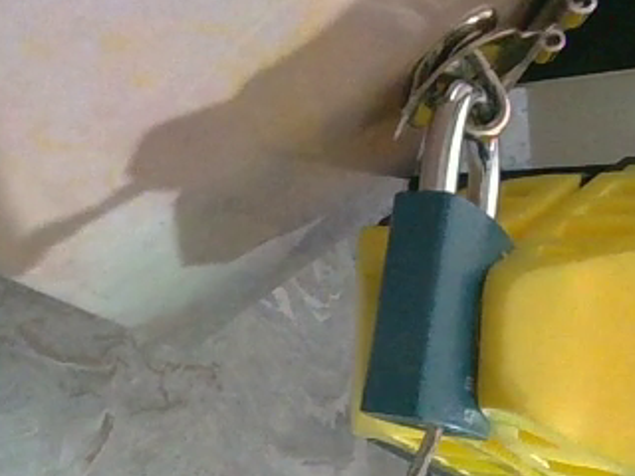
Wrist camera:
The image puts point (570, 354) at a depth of 8.6 centimetres.
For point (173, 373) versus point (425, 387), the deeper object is point (173, 373).
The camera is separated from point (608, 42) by 15.4 centimetres.
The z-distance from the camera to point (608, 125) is 16.6 centimetres.
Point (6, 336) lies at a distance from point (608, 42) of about 18.4 centimetres.
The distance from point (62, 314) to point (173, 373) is 7.4 centimetres.
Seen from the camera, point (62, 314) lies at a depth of 26.6 centimetres.
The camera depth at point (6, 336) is 23.5 centimetres.
